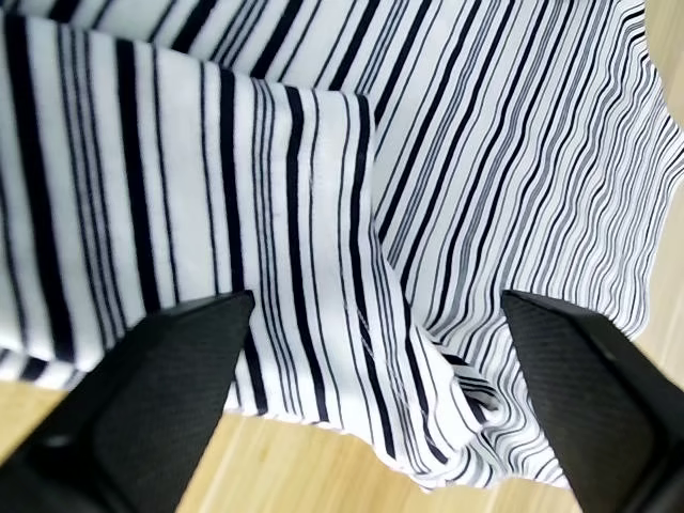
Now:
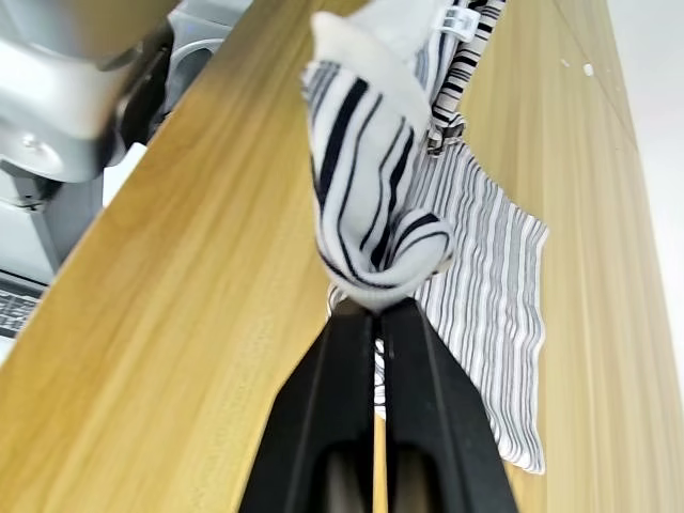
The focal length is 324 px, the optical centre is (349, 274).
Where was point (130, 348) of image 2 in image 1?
out of view
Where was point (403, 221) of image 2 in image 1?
moved
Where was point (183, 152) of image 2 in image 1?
out of view
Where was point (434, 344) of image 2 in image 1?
on the gripper
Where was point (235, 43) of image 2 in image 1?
out of view
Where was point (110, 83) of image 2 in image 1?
out of view
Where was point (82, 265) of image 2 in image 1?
out of view
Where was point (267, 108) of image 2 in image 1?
out of view
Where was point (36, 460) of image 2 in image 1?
out of view
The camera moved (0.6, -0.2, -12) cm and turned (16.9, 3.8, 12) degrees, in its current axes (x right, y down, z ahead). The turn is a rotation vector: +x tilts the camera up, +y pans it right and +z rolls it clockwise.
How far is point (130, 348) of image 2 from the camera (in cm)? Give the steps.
Match in image 1: out of view, so can't triangulate
Estimated depth ~ 17.0 cm
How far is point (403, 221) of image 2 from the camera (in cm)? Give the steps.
Match in image 1: it moved, so can't triangulate
Estimated depth ~ 8.7 cm
